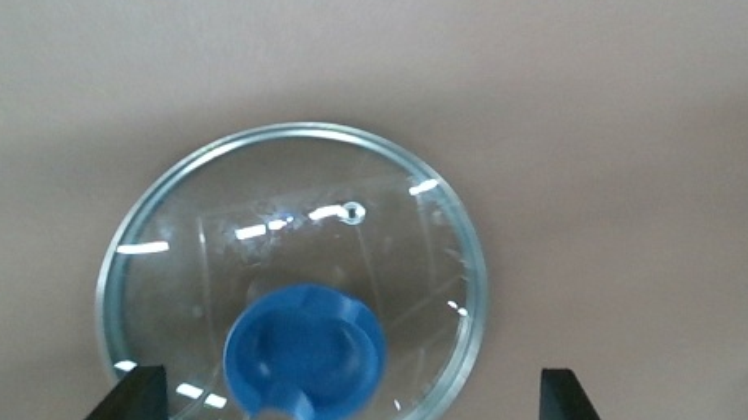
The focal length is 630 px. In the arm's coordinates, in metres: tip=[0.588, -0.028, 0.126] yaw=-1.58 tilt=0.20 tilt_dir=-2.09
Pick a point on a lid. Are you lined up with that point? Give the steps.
Lid: at (294, 300)
Going straight down, the gripper lands at: (323, 226)
Error right in the image ≈ -0.015 m
Error up in the image ≈ -0.016 m
Image right, in the arm's axes = (cos(yaw), sin(yaw)) = (cos(-1.58), sin(-1.58)) = (-0.009, -1.000)
Image up, in the arm's axes = (-sin(yaw), cos(yaw)) = (1.000, -0.009)
Move = error right · image right + error up · image up = -0.015 · (-0.009, -1.000) + (-0.016) · (1.000, -0.009) = (-0.016, 0.015) m
New position = tip + move = (0.588, -0.028) + (-0.016, 0.015) = (0.572, -0.013) m
Distance to move = √((-0.016)² + 0.015²) = 0.022 m
Lined up (within 0.02 m)? 0.022 ≥ 0.02, so no
